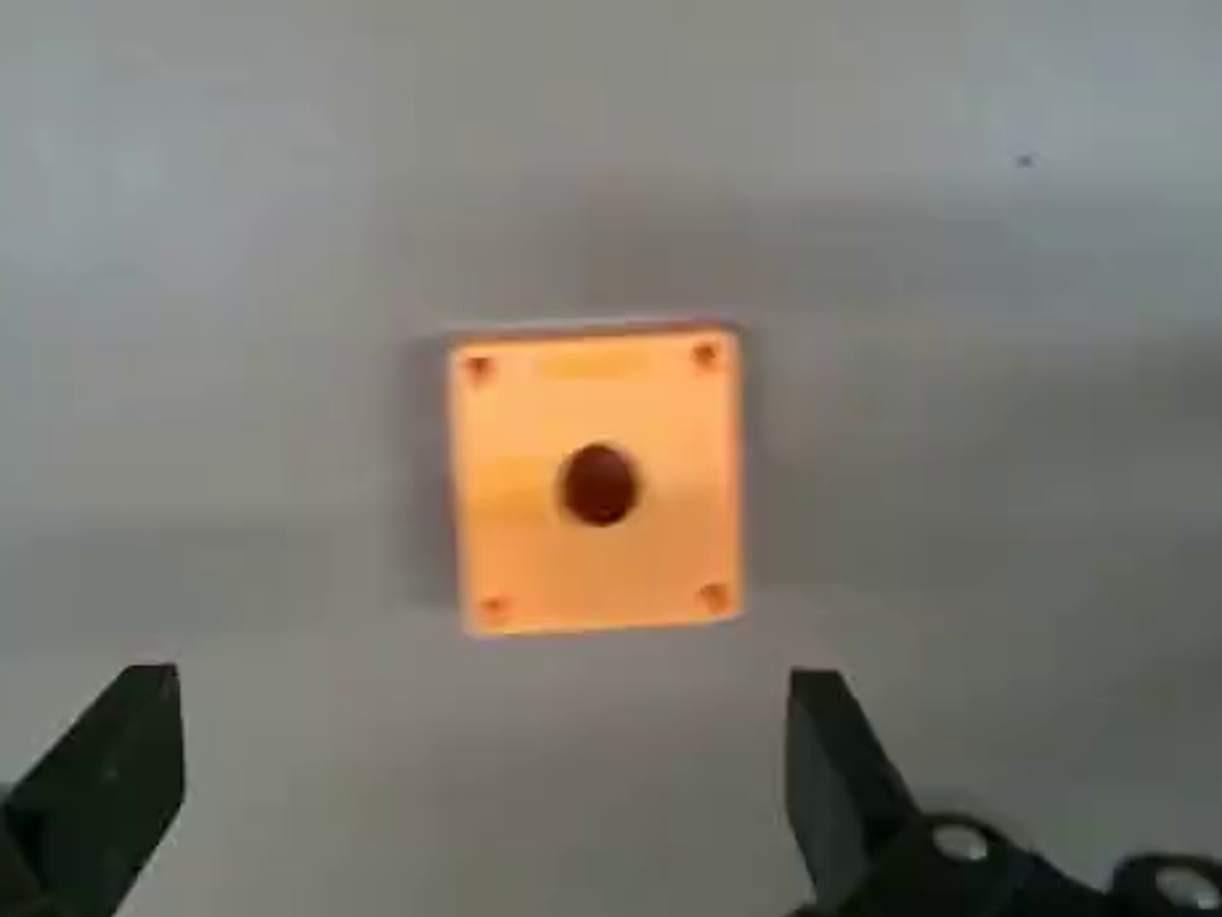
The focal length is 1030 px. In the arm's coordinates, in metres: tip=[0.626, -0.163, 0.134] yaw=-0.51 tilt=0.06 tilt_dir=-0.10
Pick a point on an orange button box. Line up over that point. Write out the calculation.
Orange button box: pixel (595, 483)
Spot straight below the gripper: (498, 506)
Gap right in the image ≈ 0.025 m
Gap up in the image ≈ 0.005 m
Image right, in the arm's axes = (cos(yaw), sin(yaw)) = (cos(-0.51), sin(-0.51)) = (0.873, -0.488)
Image up, in the arm's axes = (-sin(yaw), cos(yaw)) = (0.488, 0.873)
Move = gap right × image right + gap up × image up = 0.025 × (0.873, -0.488) + 0.005 × (0.488, 0.873) = (0.024, -0.008) m
Goal = tip + move = (0.626, -0.163) + (0.024, -0.008) = (0.650, -0.171) m
Length of the move = √(0.024² + (-0.008)²) = 0.025 m
Already lined up (within 0.02 m)? 0.025 ≥ 0.02, so no
